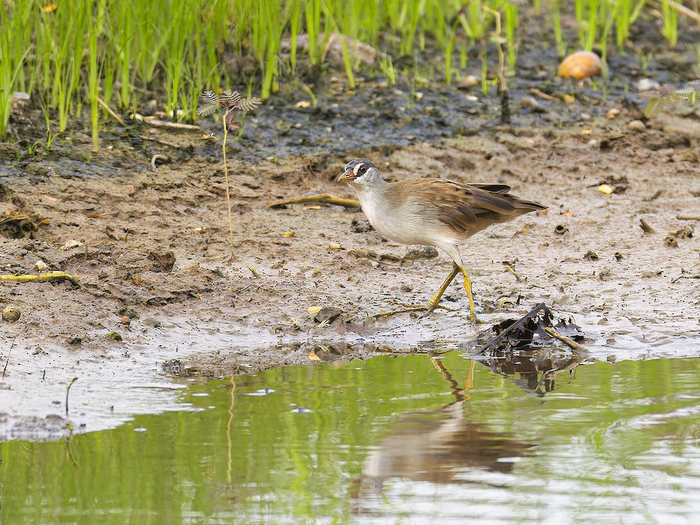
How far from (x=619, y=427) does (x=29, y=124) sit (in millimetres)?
7407

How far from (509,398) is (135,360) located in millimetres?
1907

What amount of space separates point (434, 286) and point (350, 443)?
4985 mm

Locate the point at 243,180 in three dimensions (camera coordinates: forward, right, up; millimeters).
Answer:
(14398, -711, 547)

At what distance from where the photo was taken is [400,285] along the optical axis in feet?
40.3

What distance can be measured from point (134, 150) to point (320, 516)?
850cm

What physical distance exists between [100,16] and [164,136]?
3.69ft

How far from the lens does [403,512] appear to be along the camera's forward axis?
6319mm

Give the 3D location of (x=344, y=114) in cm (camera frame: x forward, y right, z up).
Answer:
(1591, -4, 109)

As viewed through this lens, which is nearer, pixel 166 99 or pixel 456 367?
pixel 456 367

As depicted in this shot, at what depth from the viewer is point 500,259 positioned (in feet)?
43.0

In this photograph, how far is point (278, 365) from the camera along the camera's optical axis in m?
9.80

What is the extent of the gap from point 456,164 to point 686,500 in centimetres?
900

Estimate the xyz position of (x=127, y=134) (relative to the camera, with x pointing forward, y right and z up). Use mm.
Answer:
(14770, -1526, 882)

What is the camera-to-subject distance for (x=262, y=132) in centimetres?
1538

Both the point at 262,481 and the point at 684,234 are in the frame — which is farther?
the point at 684,234

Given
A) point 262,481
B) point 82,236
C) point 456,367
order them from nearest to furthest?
point 262,481, point 456,367, point 82,236

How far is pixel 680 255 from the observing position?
13.0m

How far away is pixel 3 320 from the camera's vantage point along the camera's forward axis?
996cm

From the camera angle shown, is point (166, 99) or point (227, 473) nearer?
point (227, 473)

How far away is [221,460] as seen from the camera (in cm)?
712

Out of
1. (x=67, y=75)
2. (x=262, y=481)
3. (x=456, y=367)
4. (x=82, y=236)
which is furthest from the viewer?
(x=67, y=75)

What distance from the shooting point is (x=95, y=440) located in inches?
299
